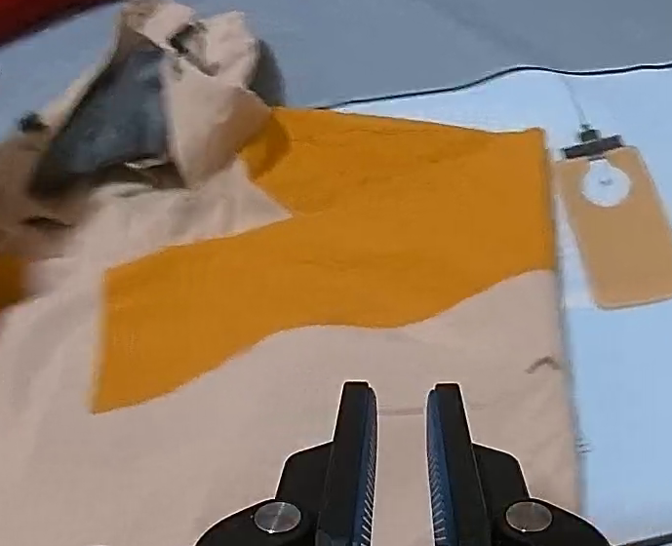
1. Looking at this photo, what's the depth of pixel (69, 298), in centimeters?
Maybe 34.2cm.
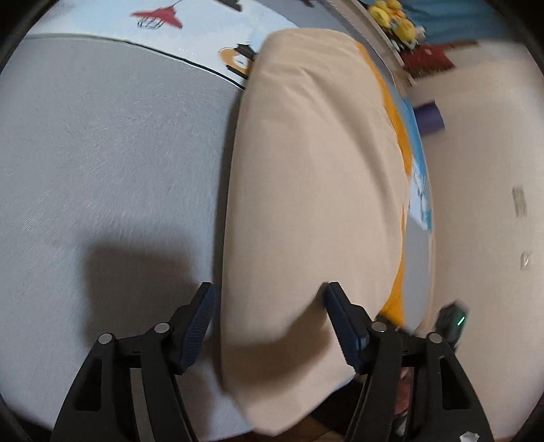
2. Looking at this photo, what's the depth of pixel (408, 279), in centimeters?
Maybe 48.9cm.
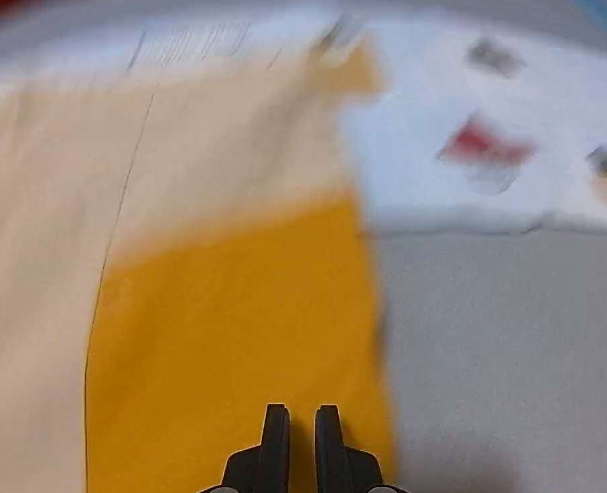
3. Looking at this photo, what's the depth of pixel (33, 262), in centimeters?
Maybe 22.9cm.
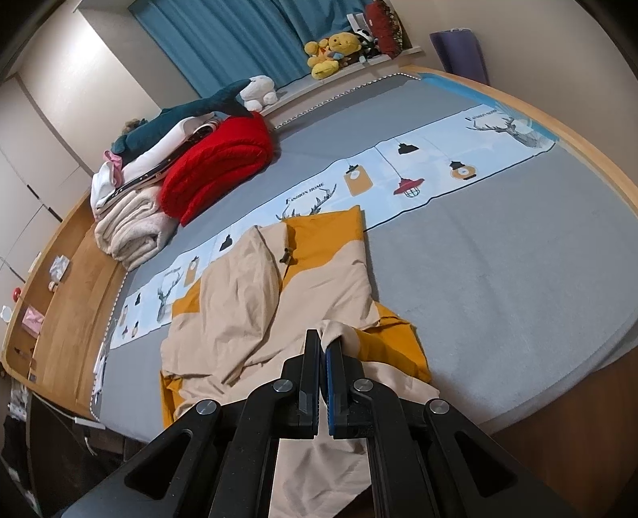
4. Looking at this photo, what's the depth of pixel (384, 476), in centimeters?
Maybe 3.9cm.
